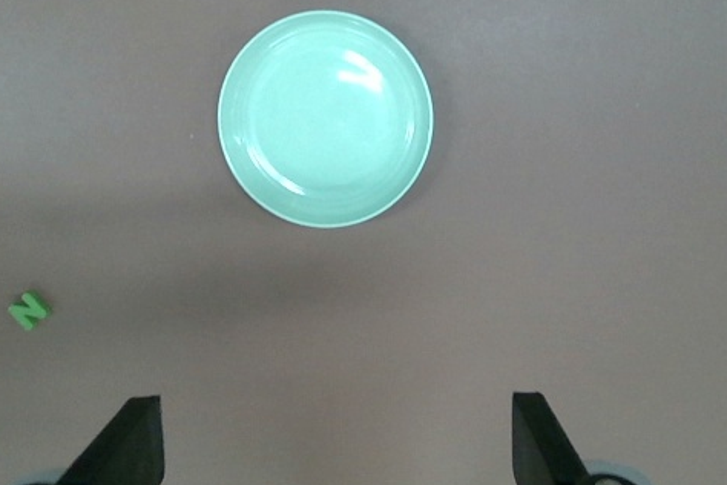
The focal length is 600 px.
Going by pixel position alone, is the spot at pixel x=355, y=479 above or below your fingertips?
below
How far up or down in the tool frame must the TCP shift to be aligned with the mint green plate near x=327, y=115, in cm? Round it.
8 cm up
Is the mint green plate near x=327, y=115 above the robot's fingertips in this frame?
yes
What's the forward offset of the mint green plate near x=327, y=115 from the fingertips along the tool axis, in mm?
413 mm
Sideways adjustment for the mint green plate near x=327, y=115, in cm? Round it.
3 cm left
